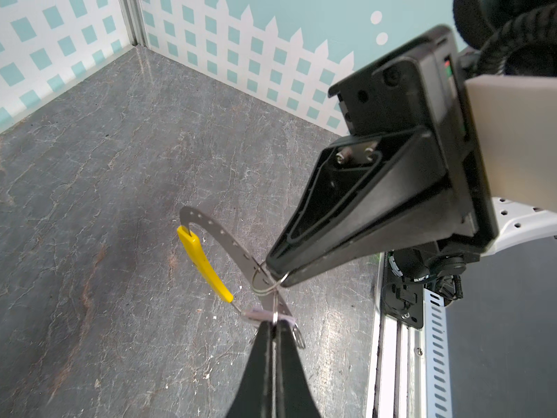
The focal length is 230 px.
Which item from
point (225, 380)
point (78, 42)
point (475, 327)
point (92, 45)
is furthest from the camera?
point (92, 45)

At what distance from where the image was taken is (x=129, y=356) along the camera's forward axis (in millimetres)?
294

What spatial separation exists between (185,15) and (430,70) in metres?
0.665

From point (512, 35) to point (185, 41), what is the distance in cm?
69.9

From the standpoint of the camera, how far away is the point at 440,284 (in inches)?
17.27

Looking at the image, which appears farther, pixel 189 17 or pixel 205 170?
pixel 189 17

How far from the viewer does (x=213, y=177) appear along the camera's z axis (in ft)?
1.468

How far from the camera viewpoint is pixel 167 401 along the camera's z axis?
0.283 m

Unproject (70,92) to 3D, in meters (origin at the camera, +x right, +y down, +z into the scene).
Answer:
(-0.429, -0.224, 0.465)

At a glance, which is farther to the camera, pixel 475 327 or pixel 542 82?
pixel 475 327

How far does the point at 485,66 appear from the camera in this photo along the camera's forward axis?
0.103 metres

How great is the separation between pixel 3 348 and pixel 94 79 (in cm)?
48.5

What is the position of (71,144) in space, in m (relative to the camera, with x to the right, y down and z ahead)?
(-0.376, -0.109, 0.411)

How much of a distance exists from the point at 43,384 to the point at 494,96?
451 mm

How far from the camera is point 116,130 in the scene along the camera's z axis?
0.448 metres

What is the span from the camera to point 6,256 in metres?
0.311

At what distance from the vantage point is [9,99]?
16.54 inches

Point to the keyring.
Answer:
(224, 234)
